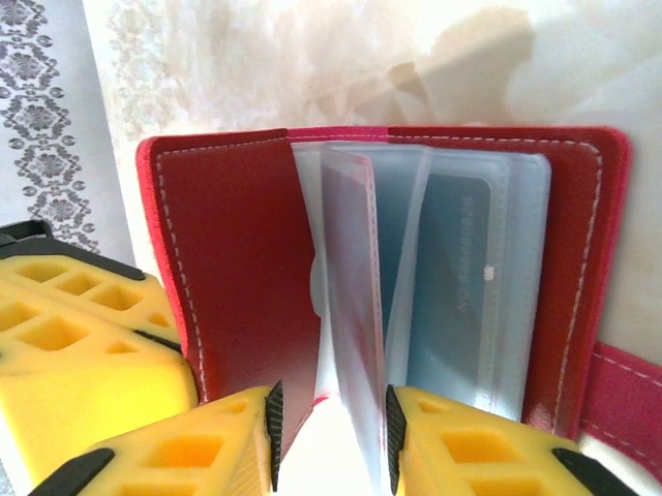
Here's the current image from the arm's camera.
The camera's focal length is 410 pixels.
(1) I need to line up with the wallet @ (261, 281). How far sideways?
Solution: 0.019 m to the left
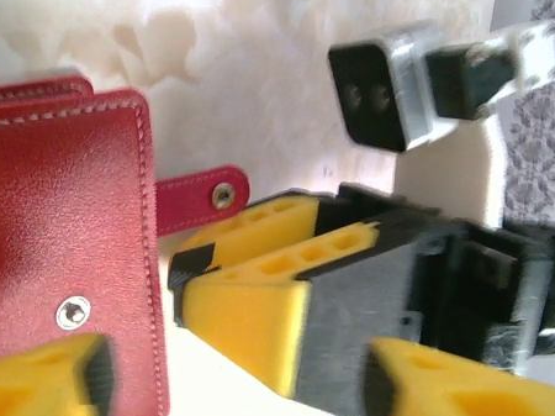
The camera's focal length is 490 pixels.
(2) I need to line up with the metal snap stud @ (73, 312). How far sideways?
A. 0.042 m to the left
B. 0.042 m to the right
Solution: A
